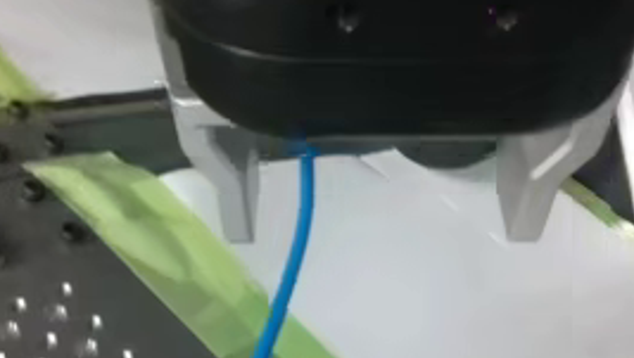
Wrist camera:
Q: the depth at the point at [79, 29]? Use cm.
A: Around 48.5 centimeters.
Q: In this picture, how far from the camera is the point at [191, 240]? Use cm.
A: The depth is 34.0 centimeters.
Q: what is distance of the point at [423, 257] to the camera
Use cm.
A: About 43.2 centimeters from the camera.
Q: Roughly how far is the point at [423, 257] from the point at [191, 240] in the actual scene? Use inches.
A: It comes to 6.1 inches.
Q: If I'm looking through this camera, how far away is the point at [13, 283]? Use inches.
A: Close to 11.1 inches.
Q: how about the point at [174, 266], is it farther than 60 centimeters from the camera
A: nope
